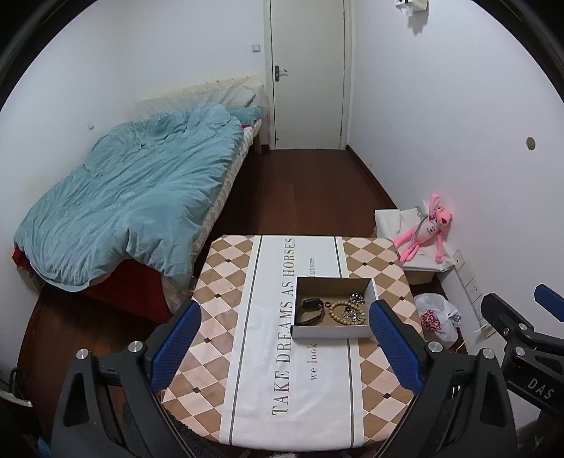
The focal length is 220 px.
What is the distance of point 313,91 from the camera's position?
1.967 m

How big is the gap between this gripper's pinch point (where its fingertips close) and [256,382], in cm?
33.9

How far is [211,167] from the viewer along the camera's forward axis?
83.4 centimetres

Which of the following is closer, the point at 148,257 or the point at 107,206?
the point at 148,257

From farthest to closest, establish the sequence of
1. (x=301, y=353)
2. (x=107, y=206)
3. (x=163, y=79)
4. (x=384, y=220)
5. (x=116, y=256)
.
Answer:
(x=163, y=79)
(x=384, y=220)
(x=107, y=206)
(x=116, y=256)
(x=301, y=353)

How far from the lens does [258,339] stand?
16.87 inches

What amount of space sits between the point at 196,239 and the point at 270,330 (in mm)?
368

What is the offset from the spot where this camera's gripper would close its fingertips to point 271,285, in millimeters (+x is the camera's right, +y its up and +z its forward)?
(-31, -82, 404)

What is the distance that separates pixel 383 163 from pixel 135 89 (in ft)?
9.619

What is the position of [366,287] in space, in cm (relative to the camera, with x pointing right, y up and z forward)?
(19.5, -11.3, 47.8)

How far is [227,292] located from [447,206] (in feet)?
3.449

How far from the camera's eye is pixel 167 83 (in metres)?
1.754

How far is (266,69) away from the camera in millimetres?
1787

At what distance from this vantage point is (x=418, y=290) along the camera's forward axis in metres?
0.945

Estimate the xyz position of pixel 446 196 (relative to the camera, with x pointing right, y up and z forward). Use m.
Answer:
(0.814, 0.215, 0.847)

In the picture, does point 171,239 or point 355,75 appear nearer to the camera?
point 171,239

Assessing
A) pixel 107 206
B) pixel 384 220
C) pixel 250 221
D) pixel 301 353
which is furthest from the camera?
pixel 250 221

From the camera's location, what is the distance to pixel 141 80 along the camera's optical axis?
5.412 ft

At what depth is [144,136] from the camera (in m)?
1.522

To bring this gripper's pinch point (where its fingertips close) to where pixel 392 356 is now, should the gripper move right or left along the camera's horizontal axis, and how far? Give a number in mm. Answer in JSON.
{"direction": "right", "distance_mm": 50}

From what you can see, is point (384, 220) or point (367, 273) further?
point (384, 220)

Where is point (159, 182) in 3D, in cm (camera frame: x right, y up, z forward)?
(-53.1, 24.4, 78.8)

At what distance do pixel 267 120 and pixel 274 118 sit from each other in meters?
0.081

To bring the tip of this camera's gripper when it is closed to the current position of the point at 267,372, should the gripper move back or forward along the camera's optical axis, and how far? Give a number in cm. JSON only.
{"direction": "forward", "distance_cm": 24.3}

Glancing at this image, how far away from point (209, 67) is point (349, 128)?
1.789 metres

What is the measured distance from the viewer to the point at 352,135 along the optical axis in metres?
2.197

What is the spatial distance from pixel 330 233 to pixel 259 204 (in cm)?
57.6
